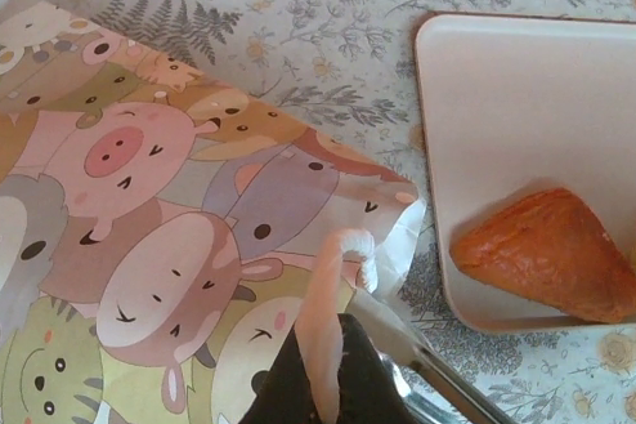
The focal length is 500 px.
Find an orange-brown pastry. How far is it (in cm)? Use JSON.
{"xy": [545, 249], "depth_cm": 35.2}
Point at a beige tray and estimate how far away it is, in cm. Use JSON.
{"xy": [594, 107], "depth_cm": 44.9}
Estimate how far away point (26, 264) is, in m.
0.17
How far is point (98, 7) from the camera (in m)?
0.41
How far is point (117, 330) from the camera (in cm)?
14.9
